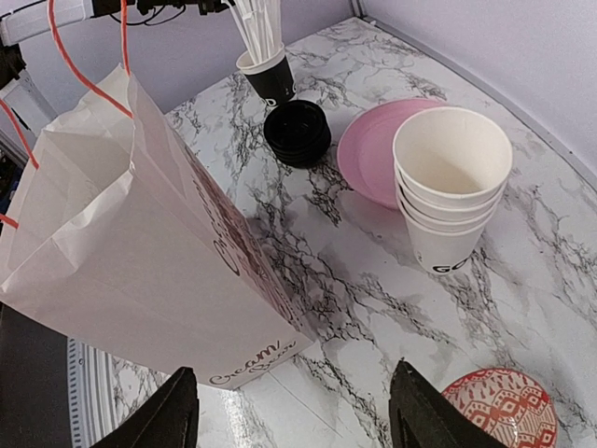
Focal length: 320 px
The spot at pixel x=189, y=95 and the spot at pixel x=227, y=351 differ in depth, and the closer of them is the spot at pixel x=227, y=351.
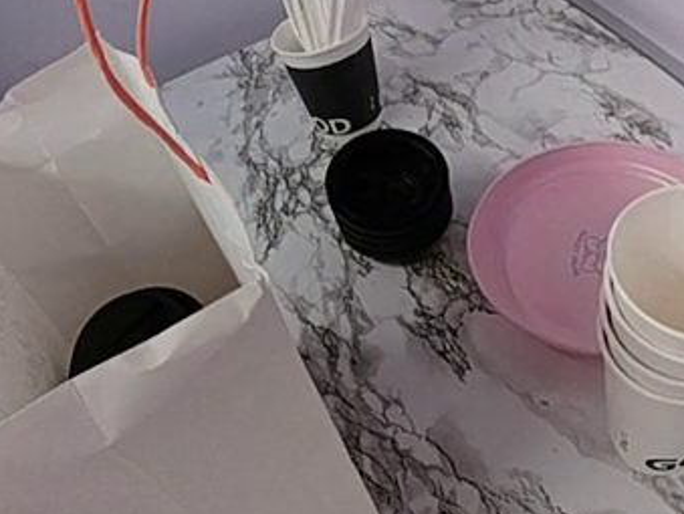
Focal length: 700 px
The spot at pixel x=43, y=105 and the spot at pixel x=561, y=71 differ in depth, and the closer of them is the spot at pixel x=43, y=105.
